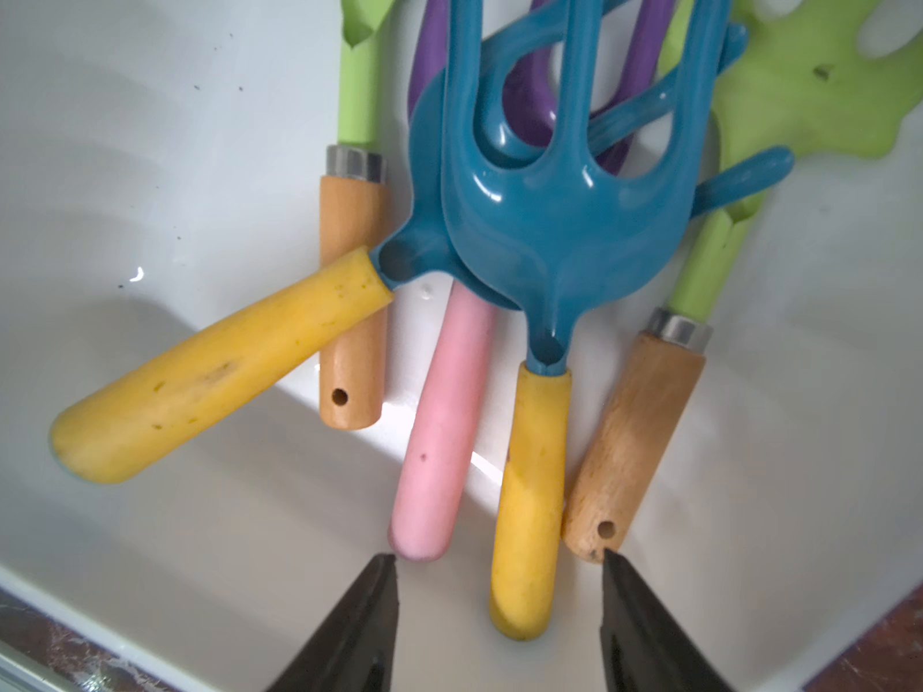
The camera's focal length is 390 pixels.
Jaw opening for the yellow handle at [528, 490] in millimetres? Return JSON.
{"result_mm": 22}
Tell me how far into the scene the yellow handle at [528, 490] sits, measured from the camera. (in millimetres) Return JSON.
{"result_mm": 129}
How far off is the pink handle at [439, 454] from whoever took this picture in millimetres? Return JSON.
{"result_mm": 136}
